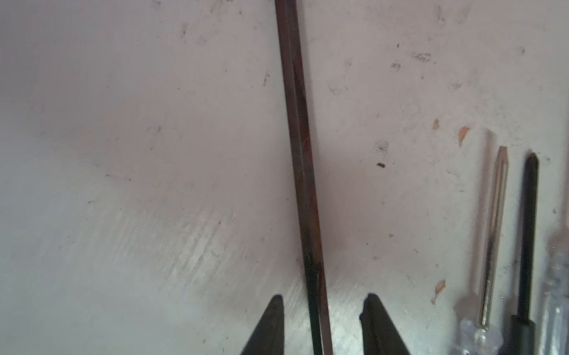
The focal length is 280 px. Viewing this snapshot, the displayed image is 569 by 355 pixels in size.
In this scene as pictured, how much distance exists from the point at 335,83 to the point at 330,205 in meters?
0.047

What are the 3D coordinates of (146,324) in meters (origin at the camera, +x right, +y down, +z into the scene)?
(-0.055, 0.056, 0.127)

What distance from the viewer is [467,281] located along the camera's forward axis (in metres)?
0.115

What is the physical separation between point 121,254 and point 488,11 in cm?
17.7

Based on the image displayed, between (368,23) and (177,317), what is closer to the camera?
(368,23)

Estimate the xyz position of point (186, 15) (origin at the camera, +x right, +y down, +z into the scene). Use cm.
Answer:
(-3.8, -5.9, 11.0)

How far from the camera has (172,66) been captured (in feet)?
0.371

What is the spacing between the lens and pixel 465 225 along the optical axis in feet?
0.368

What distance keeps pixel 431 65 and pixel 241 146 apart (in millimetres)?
84

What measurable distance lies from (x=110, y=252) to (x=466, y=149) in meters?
0.151

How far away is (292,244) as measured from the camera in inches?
4.65

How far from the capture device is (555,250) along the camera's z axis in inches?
4.36

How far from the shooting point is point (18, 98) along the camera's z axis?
0.119 m

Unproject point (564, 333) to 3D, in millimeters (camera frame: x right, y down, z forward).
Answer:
(115, 60, 104)

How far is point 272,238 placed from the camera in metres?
0.118

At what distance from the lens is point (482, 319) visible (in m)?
0.113

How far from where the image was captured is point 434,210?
0.368 feet

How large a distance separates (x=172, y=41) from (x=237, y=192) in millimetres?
61

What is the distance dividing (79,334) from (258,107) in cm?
11.2

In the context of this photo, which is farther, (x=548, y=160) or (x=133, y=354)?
(x=133, y=354)

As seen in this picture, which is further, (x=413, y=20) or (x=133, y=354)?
(x=133, y=354)
